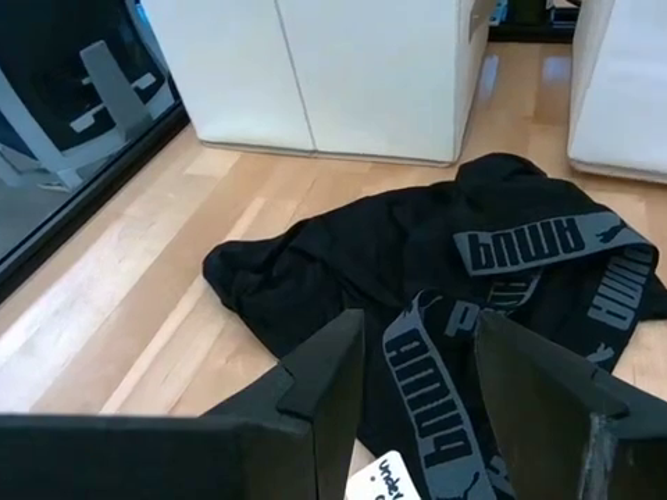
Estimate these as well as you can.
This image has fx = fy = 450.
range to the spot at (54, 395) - 30.8 cm
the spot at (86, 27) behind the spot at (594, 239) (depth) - 97.3 cm
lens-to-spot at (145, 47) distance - 142.8 cm
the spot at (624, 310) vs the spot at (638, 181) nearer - the spot at (624, 310)
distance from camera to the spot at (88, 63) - 127.5 cm
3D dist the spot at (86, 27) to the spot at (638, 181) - 138.8 cm
